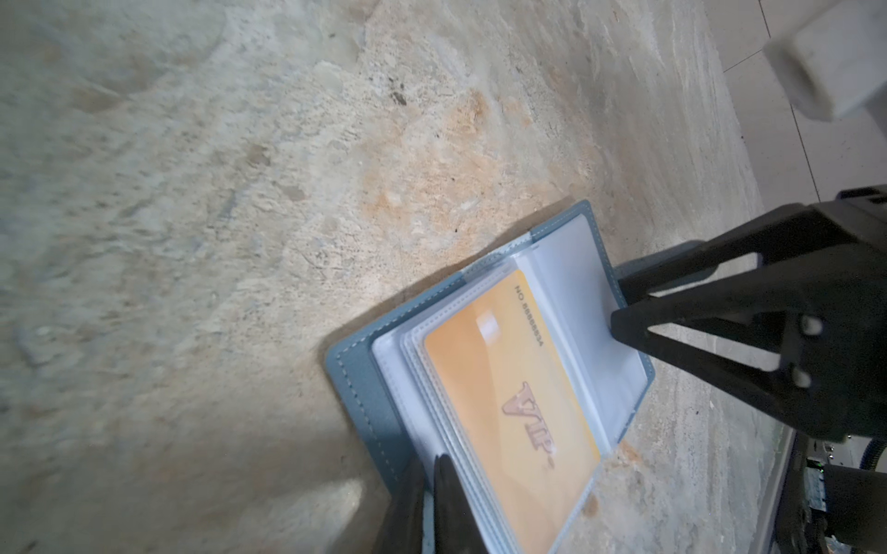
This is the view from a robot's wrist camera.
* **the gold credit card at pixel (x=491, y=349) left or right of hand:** right
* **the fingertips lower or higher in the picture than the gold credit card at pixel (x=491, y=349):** lower
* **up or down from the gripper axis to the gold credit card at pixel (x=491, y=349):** up
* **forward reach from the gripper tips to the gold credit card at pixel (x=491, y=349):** 1 inch
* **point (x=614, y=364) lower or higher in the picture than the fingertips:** higher
